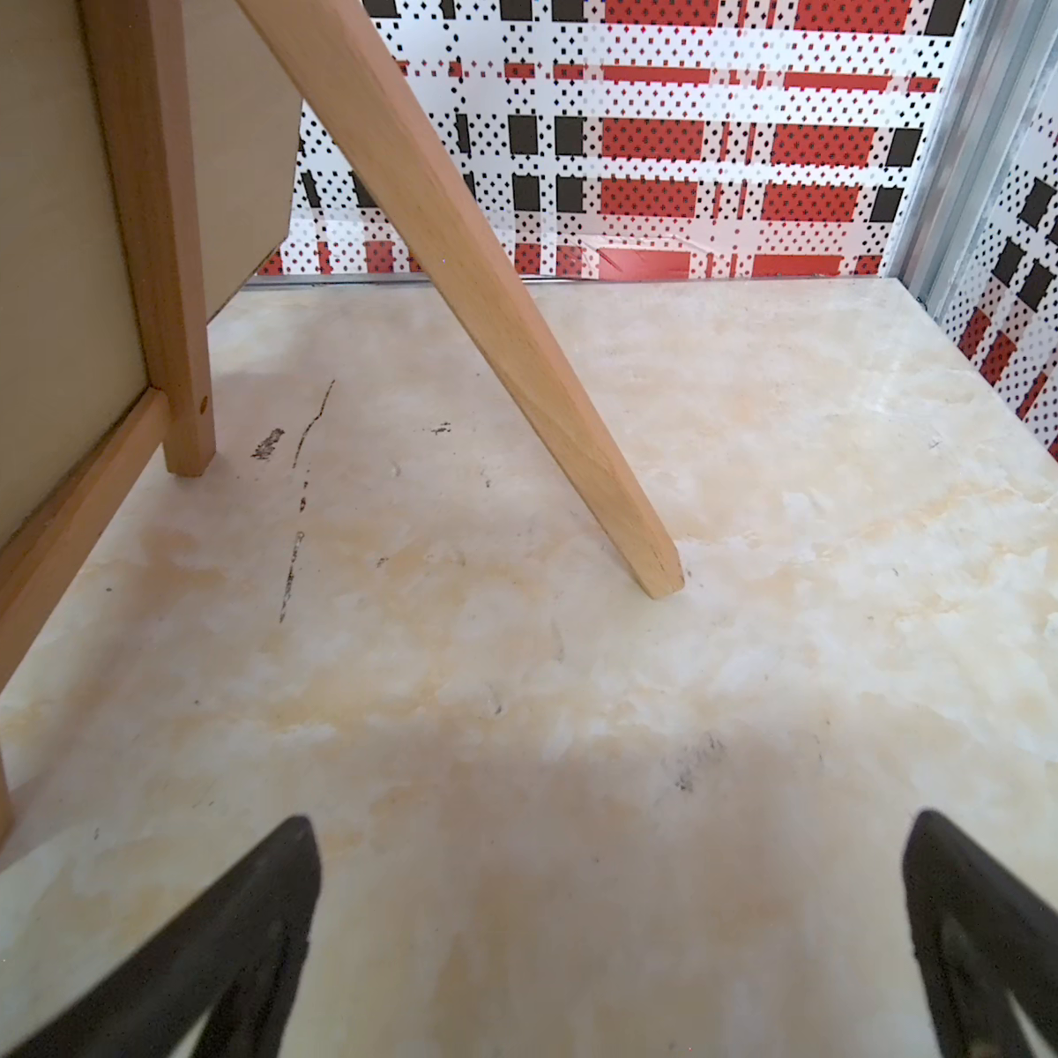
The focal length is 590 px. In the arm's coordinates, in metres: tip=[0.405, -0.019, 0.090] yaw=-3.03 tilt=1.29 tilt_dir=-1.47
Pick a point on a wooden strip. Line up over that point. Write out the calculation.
Wooden strip: pixel (20, 585)
Spot straight below the gripper: (595, 983)
Gap right in the image ≈ -0.152 m
Gap up in the image ≈ 0.067 m
Image right, in the arm's axes = (cos(yaw), sin(yaw)) = (cos(-3.03), sin(-3.03)) = (-0.994, -0.111)
Image up, in the arm's axes = (-sin(yaw), cos(yaw)) = (0.111, -0.994)
Move = gap right · image right + gap up · image up = -0.152 · (-0.994, -0.111) + 0.067 · (0.111, -0.994) = (0.159, -0.050) m
Goal = tip + move = (0.405, -0.019) + (0.159, -0.050) = (0.564, -0.069) m
Length of the move = √(0.159² + (-0.050)²) = 0.167 m
Lined up before the move (within 0.02 m)? 0.167 ≥ 0.02, so no
